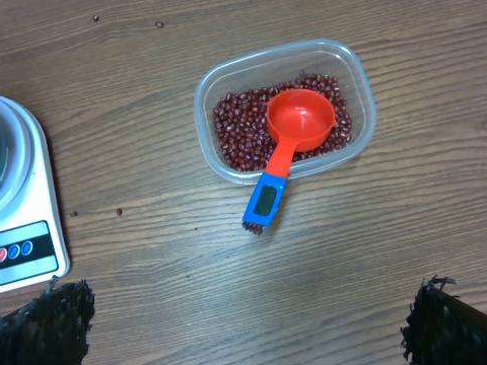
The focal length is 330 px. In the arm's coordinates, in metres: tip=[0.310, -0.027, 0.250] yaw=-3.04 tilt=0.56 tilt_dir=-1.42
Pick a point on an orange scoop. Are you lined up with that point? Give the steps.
Orange scoop: at (300, 120)
Spot straight below the gripper: (263, 245)
Gap right in the picture ≈ 0.037 m
Gap up in the picture ≈ 0.128 m
Picture right, in the arm's axes = (cos(yaw), sin(yaw)) = (cos(-3.04), sin(-3.04)) = (-0.995, -0.101)
Picture up, in the arm's axes = (-sin(yaw), cos(yaw)) = (0.101, -0.995)
Move = gap right · picture right + gap up · picture up = 0.037 · (-0.995, -0.101) + 0.128 · (0.101, -0.995) = (-0.024, -0.131) m
Goal = tip + move = (0.310, -0.027) + (-0.024, -0.131) = (0.286, -0.158) m
Length of the move = √((-0.024)² + (-0.131)²) = 0.133 m
Lined up (within 0.02 m)? 0.133 ≥ 0.02, so no
